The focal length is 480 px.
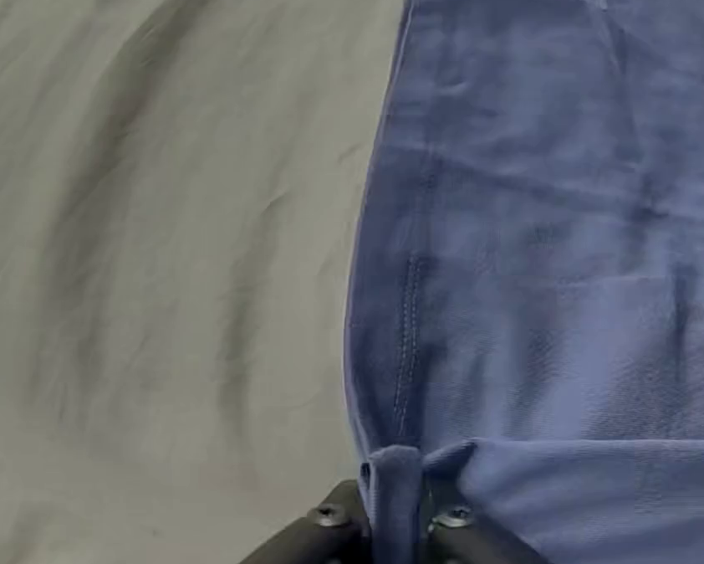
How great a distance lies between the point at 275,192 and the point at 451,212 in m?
0.057

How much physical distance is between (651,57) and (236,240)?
198mm

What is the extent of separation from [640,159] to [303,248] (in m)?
0.126

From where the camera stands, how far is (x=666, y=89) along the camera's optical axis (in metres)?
0.166

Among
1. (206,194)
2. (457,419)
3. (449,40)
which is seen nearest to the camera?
(457,419)

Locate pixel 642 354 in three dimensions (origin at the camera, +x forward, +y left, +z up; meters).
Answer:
(0.119, -0.083, -0.021)

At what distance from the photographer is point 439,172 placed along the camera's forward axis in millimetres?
151

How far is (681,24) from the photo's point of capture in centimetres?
18.6

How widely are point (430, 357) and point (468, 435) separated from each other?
0.023 m

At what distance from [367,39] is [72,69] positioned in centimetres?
13.6

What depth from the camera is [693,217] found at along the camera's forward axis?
14.0 centimetres

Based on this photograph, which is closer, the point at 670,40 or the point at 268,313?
the point at 268,313

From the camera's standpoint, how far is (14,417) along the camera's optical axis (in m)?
0.120

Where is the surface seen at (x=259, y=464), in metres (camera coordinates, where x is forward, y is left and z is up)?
(0.118, 0.025, -0.047)

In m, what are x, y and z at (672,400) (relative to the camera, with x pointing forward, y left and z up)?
(0.113, -0.091, -0.035)

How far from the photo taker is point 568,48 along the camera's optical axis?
0.576 feet

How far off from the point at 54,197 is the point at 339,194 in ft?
0.346

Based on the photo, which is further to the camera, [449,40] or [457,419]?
[449,40]

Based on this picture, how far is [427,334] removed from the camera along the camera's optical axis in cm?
12.9

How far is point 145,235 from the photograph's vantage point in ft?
0.480

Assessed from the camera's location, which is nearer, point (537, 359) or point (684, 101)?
point (537, 359)

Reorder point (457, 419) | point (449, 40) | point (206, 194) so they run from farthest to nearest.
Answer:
1. point (449, 40)
2. point (206, 194)
3. point (457, 419)

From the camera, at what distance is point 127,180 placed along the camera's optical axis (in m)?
0.156
